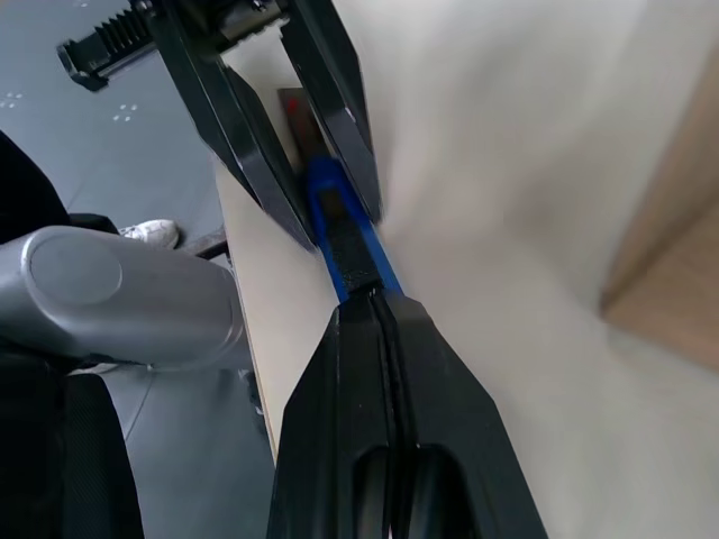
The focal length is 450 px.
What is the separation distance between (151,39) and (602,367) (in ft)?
0.47

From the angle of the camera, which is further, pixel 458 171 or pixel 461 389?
pixel 458 171

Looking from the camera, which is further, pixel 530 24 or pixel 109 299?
pixel 109 299

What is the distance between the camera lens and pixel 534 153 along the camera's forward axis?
12.2cm

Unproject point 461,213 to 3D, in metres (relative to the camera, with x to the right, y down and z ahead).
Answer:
(0.029, -0.014, 0.118)

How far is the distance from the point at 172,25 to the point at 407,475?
110 mm

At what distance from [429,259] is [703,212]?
2.33 inches

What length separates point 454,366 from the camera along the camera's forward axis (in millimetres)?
70

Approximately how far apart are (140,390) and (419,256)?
89.0 centimetres

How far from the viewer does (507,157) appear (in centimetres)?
12.3

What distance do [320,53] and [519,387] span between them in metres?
0.09

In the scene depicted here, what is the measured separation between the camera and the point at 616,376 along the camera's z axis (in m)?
0.09

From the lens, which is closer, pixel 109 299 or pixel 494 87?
pixel 494 87

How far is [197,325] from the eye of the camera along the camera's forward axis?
348mm

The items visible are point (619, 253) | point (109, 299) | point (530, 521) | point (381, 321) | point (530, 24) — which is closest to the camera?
point (530, 521)

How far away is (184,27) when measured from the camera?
10.8 centimetres

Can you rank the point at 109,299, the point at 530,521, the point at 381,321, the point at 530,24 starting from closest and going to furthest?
the point at 530,521
the point at 381,321
the point at 530,24
the point at 109,299

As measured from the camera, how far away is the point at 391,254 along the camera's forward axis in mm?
117

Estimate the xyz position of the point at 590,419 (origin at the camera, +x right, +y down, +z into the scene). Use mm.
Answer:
(50, 32, 92)

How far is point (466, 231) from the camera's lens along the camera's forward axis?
0.12 meters

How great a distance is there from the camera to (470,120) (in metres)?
0.13

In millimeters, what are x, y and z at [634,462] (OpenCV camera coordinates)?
(56, 39, 87)

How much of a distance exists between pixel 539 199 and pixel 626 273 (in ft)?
0.10
